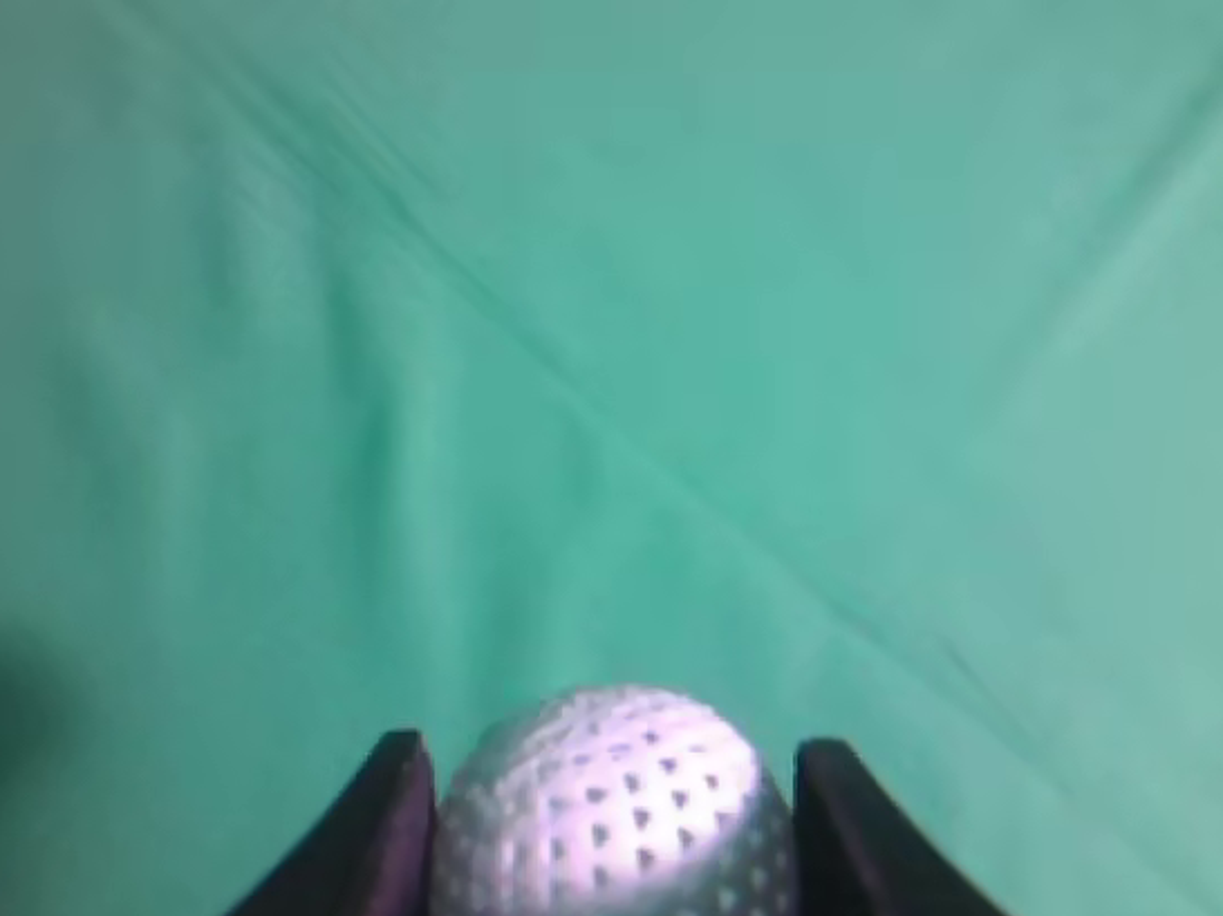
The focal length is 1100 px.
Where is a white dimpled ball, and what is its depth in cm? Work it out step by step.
Location: (614, 885)
Opposite edges: (435, 880), (794, 880)
Size in pixels = 794 - 435 = 359 px
True size: about 3.4 cm
Distance from the camera = focal length * true size / size in pixels = 1100 * 3.4 / 359 = 10.4 cm
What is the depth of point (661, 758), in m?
0.11
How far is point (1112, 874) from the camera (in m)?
0.29
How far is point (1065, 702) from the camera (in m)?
0.30
